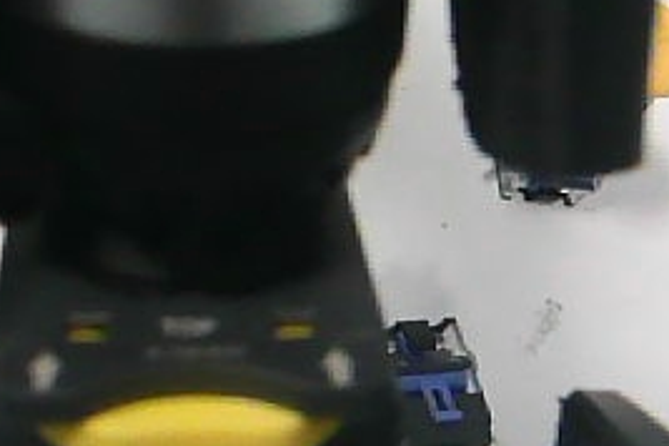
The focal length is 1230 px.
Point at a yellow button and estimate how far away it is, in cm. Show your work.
Pixel: (166, 434)
Endpoints: (43, 437), (332, 431)
Size in the image = √((332 − 43)² + (437 − 431)²) = 289 px
Actual size ≈ 2.2 cm
Distance from the camera = focal length × actual size / size in the image = 1230 × 2.2 / 289 = 9.4 cm
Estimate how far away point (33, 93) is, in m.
0.088
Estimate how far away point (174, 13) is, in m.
0.082
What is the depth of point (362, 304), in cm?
9.7
